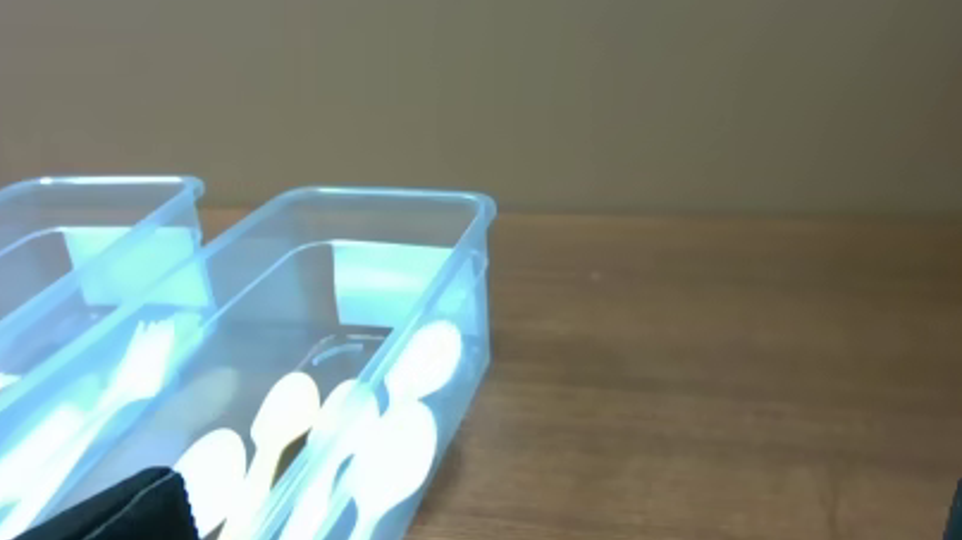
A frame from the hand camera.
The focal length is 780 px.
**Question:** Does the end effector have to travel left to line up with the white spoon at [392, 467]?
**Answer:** yep

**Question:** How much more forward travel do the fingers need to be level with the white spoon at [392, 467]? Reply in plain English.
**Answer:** The gripper's remaining advance to be level with the white spoon at [392, 467] is 0.179 meters.

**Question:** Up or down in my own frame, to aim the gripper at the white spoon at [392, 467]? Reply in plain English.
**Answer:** In gripper coordinates, the vertical direction toward the white spoon at [392, 467] is down.

